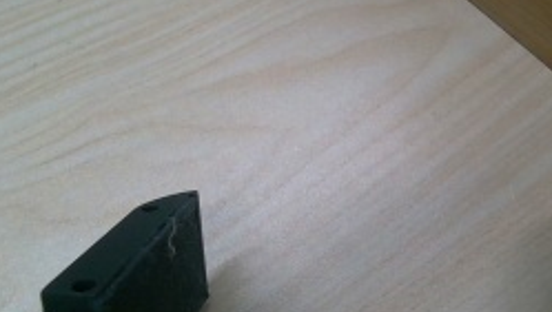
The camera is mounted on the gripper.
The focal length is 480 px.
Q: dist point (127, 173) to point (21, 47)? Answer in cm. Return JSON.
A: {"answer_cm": 5.9}
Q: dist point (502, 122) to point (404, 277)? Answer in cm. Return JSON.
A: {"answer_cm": 4.9}
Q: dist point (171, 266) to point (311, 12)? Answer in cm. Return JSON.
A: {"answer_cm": 9.5}
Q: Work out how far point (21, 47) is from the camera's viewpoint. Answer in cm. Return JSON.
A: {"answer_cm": 15.4}
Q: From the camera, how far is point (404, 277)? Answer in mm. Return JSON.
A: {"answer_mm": 99}
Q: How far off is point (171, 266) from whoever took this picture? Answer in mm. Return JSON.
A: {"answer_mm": 80}
